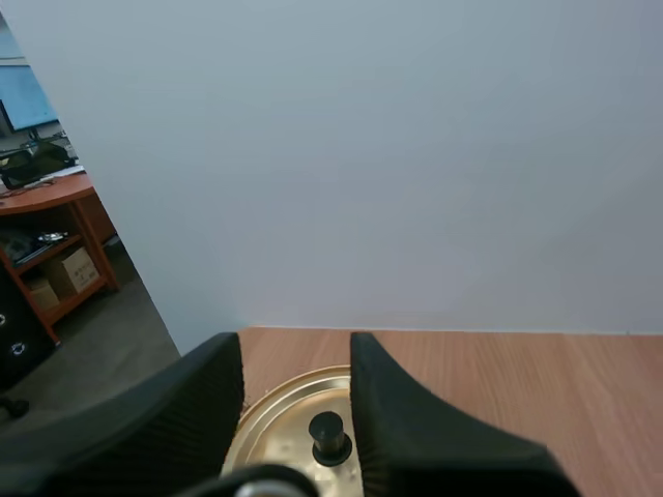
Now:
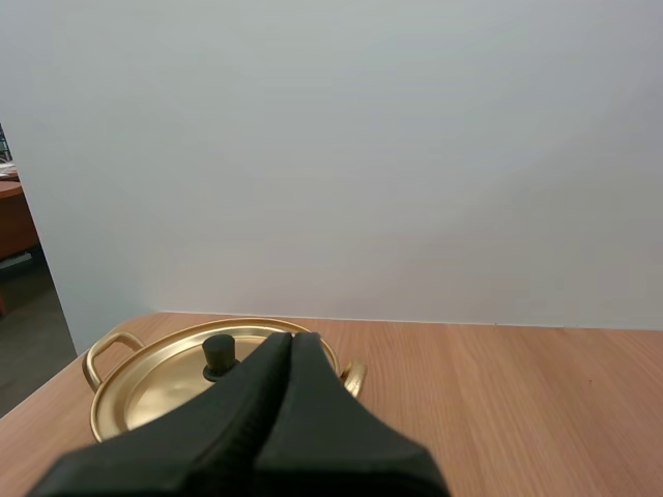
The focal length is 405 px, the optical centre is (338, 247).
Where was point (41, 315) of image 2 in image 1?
hidden
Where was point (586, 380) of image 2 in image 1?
out of view
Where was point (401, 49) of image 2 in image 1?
[501, 24]
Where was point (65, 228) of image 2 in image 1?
[154, 255]
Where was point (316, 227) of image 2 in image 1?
[406, 239]
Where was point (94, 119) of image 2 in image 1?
[162, 150]
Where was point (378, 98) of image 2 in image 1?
[473, 90]
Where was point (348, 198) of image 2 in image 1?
[441, 206]
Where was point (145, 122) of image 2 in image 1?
[212, 148]
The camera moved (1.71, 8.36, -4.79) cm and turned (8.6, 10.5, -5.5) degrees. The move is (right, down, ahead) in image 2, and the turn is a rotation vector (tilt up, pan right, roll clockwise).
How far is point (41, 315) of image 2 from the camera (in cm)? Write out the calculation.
In image 1: hidden, so can't triangulate
Estimated depth ≈ 205.0 cm
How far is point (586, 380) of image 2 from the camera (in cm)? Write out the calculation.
In image 1: out of view, so can't triangulate
Estimated depth ≈ 38.7 cm
